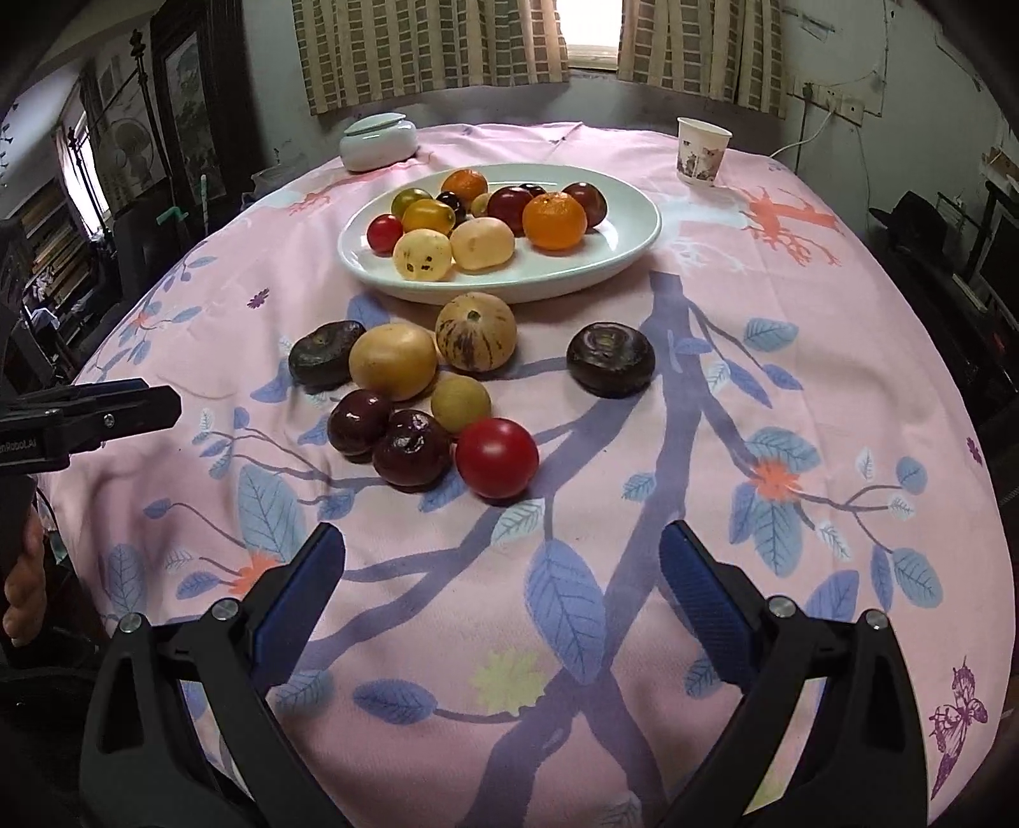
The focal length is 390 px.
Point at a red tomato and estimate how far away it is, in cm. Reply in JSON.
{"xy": [497, 452], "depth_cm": 14.6}
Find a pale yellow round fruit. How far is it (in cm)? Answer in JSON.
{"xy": [394, 360], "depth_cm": 17.9}
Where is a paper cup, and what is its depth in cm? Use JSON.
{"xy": [702, 142], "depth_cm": 34.5}
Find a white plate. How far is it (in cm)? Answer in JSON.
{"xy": [628, 216], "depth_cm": 28.5}
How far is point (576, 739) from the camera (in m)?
0.088
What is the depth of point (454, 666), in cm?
11.2
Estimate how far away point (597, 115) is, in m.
0.898
